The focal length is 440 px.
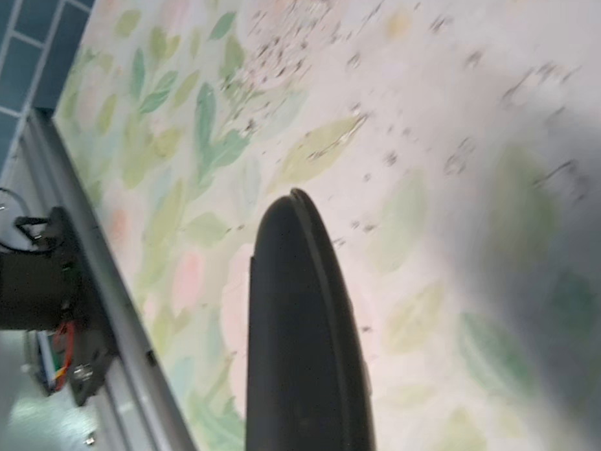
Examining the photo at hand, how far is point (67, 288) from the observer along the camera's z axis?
1.221 ft

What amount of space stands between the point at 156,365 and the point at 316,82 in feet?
0.687

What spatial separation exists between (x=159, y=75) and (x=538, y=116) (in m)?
0.294

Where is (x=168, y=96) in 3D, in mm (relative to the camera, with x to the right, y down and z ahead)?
(-103, -92, 350)

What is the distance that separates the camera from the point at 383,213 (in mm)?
203

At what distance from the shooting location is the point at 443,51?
0.655 ft

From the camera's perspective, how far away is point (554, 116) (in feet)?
0.537

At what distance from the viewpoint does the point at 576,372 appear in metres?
0.143

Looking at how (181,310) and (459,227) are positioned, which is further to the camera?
(181,310)

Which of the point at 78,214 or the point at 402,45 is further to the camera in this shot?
the point at 78,214

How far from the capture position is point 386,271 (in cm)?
19.7

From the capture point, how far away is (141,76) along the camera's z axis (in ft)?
1.262

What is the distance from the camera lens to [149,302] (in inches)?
12.47

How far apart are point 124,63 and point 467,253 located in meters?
0.363

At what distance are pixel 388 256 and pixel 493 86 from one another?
0.256 feet

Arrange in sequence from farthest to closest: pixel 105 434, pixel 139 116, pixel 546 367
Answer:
pixel 139 116
pixel 105 434
pixel 546 367

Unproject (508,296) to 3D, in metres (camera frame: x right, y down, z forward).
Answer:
(0.078, 0.025, 0.161)
